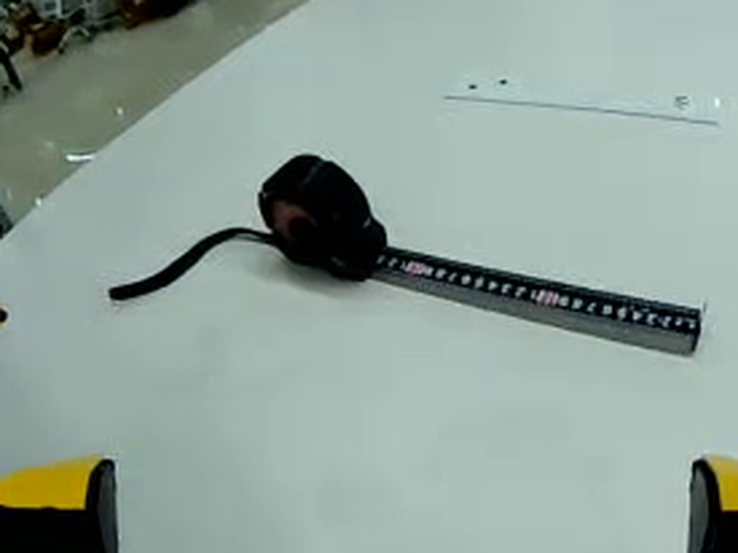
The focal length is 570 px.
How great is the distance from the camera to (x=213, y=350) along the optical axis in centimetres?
41.0

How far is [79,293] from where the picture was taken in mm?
500

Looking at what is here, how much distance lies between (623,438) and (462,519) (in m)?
0.10

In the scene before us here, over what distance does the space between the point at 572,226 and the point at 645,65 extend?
30.1cm

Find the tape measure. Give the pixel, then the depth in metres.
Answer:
[323,213], 0.393 metres

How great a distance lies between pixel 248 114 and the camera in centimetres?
68.8

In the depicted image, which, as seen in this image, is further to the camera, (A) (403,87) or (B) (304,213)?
(A) (403,87)

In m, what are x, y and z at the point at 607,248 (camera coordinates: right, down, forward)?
(0.174, -0.018, 0.389)

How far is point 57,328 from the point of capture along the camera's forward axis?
0.47 meters

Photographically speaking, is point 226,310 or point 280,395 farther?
point 226,310

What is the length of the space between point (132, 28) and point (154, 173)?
454.1 centimetres

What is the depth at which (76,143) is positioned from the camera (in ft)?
8.87

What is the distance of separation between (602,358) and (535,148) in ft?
0.79

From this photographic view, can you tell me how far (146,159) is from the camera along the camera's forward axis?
665 mm

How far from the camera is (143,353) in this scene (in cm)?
42.4

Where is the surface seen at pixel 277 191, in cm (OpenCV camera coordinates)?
(-6.6, -6.0, 40.3)

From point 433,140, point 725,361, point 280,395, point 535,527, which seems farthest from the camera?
point 433,140

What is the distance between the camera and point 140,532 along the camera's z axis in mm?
311
